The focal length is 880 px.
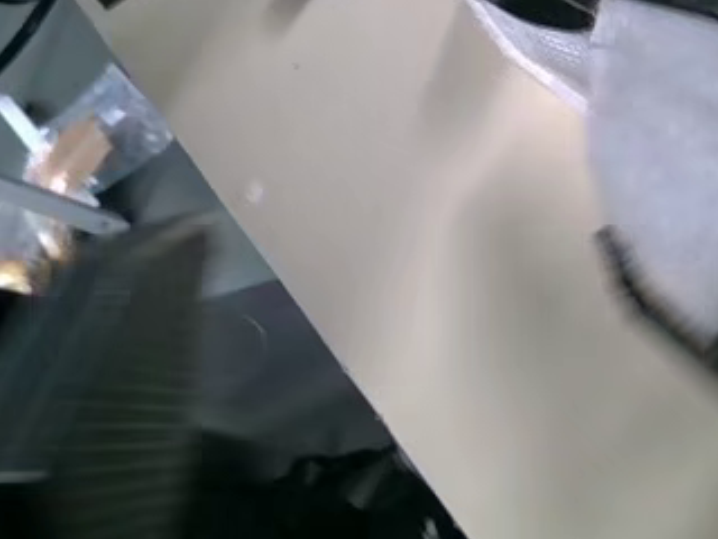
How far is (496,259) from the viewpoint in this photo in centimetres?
15.4

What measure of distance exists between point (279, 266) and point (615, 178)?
0.381ft

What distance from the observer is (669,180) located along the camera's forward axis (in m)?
0.081

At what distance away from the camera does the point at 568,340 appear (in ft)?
0.458

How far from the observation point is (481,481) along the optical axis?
0.145m

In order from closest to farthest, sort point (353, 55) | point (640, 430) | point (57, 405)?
point (57, 405) < point (640, 430) < point (353, 55)

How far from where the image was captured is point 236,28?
225 mm

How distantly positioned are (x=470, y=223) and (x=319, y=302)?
3.9cm

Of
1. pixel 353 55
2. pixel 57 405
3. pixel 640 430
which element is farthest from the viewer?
pixel 353 55

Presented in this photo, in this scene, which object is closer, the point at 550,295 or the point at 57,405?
the point at 57,405

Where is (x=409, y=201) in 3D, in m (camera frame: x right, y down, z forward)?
(0.010, -0.014, 0.171)

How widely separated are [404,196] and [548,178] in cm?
3.3

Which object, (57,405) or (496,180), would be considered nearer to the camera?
(57,405)

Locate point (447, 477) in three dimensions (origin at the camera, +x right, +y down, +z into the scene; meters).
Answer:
(0.015, 0.035, 0.150)

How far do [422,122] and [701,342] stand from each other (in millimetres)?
94

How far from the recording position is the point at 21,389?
0.068 m

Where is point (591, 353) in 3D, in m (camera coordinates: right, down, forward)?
(0.036, 0.013, 0.136)

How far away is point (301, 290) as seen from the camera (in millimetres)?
187

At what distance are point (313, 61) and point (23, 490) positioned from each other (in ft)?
0.498

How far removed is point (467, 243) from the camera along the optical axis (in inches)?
6.26

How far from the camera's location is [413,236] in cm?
16.8
